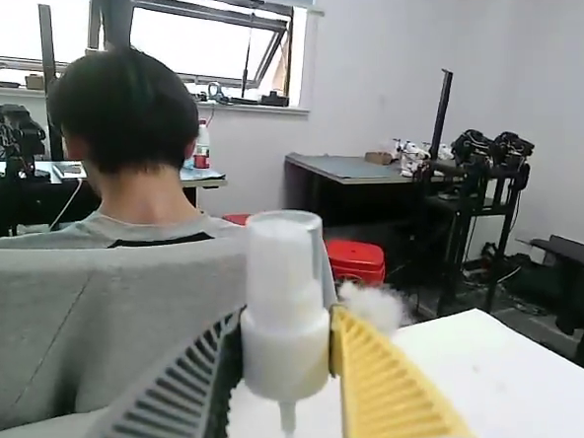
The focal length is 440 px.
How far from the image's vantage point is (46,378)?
0.458 metres

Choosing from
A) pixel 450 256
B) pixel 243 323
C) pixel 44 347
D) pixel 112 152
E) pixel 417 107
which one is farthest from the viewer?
pixel 417 107

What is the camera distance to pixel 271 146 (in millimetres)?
2216

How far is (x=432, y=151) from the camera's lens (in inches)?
78.21

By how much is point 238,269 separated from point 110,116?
0.785 feet

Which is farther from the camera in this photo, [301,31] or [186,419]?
[301,31]

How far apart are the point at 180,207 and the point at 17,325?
0.765 feet

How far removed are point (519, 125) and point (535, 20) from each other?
0.499 meters

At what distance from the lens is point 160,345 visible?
49.4 cm

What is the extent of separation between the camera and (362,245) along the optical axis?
184.5cm

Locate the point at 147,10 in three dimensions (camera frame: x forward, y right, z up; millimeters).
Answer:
(1899, -607, 877)

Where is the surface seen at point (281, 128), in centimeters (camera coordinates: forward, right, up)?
(220.9, -5.1, 44.7)

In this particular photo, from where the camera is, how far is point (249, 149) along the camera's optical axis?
2.169 meters

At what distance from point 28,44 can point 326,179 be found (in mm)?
1362

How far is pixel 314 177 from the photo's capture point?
231.9 cm

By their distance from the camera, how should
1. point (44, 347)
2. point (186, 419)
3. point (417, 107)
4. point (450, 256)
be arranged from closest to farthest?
point (186, 419), point (44, 347), point (450, 256), point (417, 107)

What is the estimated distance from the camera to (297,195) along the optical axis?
2355 millimetres

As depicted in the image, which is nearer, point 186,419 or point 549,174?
point 186,419

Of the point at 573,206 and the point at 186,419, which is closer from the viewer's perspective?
the point at 186,419

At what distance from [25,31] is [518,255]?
7.929ft

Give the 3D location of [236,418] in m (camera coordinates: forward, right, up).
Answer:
(0.479, -0.060, -0.215)

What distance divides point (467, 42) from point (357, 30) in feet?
2.288

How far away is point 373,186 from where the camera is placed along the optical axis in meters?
2.239
